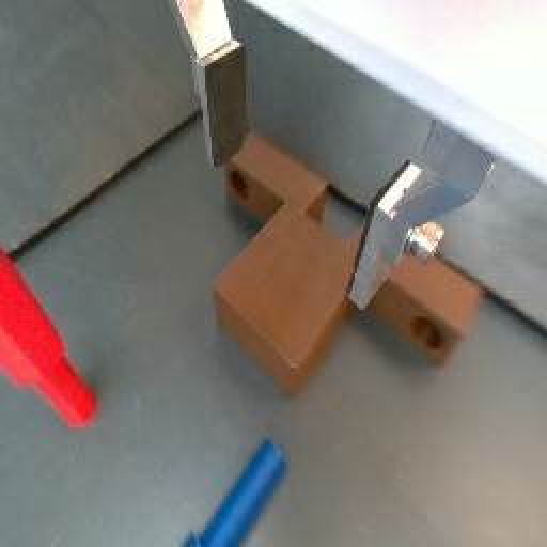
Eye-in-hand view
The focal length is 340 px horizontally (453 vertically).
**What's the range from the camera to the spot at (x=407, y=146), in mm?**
243 mm

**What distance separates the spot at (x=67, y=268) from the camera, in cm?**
23.1 cm

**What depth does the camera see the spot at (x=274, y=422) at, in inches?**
7.2 in

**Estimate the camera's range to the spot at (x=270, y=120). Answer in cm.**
29.3 cm

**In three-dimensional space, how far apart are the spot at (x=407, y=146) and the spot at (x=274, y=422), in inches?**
6.9 in

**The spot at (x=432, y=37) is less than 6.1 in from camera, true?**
yes

